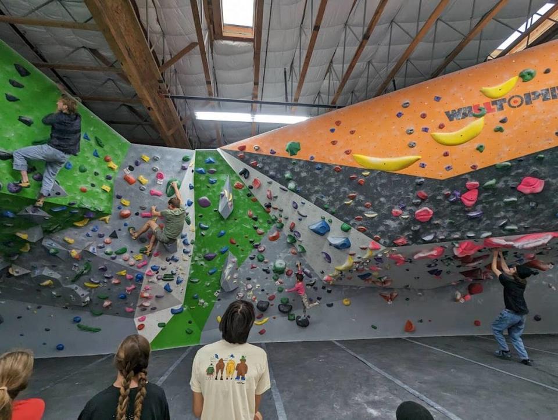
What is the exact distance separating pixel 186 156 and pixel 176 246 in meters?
1.37

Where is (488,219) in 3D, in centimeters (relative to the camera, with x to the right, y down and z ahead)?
(245, 11, 343)

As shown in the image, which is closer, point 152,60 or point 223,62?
point 152,60

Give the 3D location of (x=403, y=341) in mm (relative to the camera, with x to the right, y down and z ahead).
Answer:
(2014, 2141, 4754)

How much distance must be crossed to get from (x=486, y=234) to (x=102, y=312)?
5.29 meters

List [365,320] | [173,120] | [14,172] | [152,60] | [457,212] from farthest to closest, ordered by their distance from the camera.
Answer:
[173,120] > [365,320] > [152,60] > [457,212] > [14,172]

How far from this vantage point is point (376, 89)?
6.30m

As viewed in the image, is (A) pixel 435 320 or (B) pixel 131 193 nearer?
(B) pixel 131 193

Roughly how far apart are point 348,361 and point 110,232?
11.7ft

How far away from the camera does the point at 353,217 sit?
12.8ft

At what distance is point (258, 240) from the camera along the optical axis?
472 centimetres

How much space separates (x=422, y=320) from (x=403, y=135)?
3.38 meters

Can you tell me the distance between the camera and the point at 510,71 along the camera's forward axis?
3354 millimetres

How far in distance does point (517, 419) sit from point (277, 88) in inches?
224

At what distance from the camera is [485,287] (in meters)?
5.28

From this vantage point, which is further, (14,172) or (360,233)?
(360,233)

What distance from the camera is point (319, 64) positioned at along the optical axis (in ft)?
17.0

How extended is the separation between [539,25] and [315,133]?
4461mm

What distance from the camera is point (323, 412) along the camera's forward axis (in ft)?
7.94

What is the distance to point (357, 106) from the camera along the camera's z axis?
406 cm

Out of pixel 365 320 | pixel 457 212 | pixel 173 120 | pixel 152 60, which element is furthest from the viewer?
pixel 173 120

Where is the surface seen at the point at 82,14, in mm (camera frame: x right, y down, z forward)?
(-2680, -2660, 3990)

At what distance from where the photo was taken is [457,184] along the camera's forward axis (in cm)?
341
